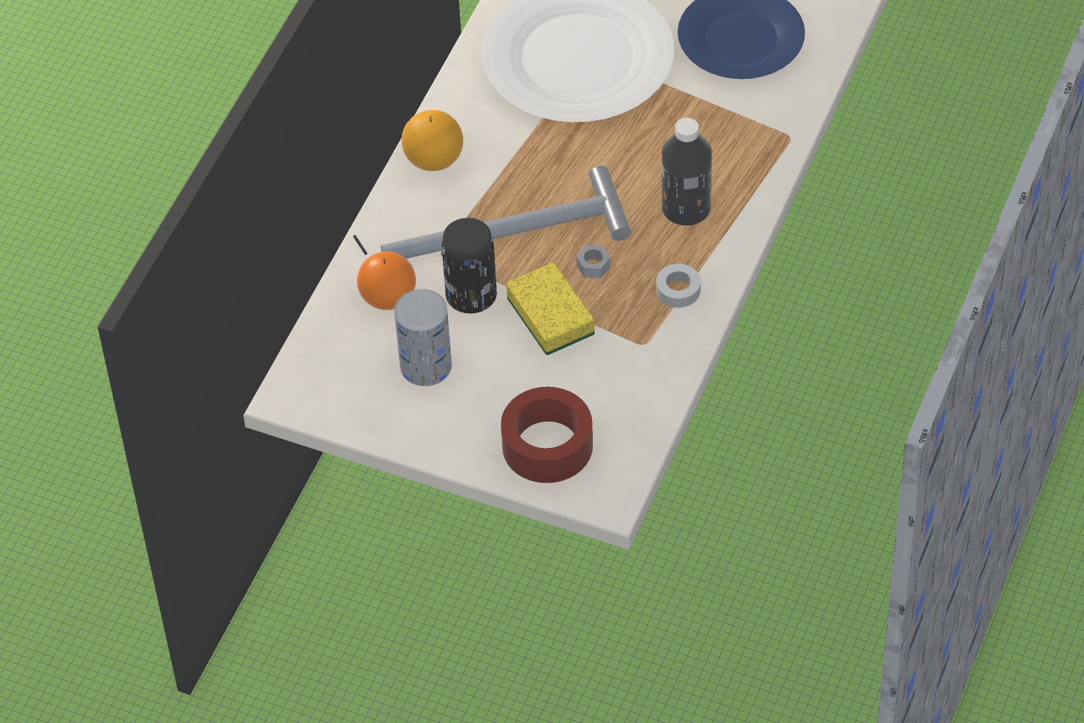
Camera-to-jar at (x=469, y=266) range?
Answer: Approximately 4.17 metres.
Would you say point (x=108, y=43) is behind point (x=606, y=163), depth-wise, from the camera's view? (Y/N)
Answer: Y
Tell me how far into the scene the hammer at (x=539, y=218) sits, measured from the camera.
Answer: It's about 4.31 metres away.
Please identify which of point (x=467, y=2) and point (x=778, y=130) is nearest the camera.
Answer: Point (x=778, y=130), it seems.
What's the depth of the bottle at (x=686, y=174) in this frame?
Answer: Close to 4.25 metres.
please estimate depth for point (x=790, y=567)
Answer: Roughly 4.90 metres from the viewpoint.
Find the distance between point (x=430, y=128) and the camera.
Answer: I'd say 4.35 metres.
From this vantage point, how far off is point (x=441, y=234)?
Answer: Maybe 4.30 metres.
